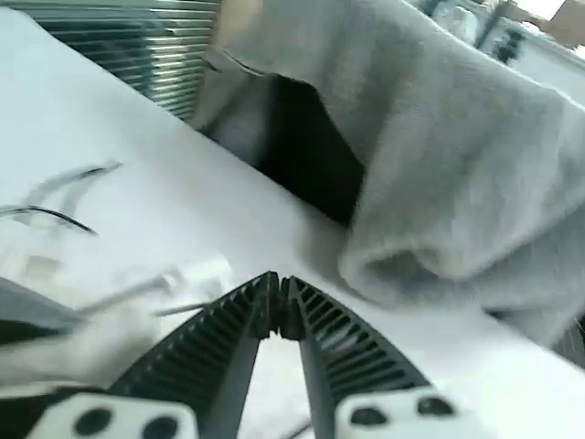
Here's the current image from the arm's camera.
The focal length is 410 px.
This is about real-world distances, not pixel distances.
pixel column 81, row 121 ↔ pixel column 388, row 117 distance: 35.3 centimeters
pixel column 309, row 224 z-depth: 47.4 centimeters
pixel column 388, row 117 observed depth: 35.6 centimeters
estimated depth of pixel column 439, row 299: 36.9 centimeters
